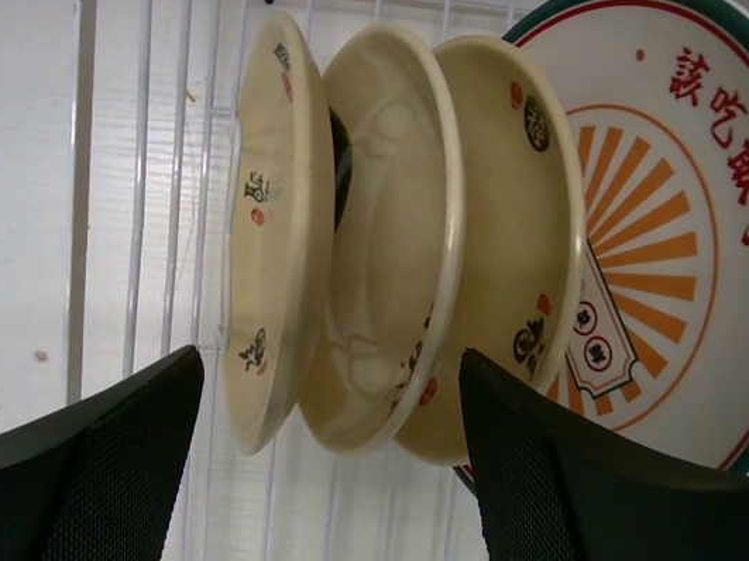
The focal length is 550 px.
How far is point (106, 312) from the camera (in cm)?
28.3
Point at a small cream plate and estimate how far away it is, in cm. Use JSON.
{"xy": [397, 227], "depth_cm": 18.8}
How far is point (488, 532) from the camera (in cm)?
11.7
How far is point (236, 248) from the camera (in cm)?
27.1
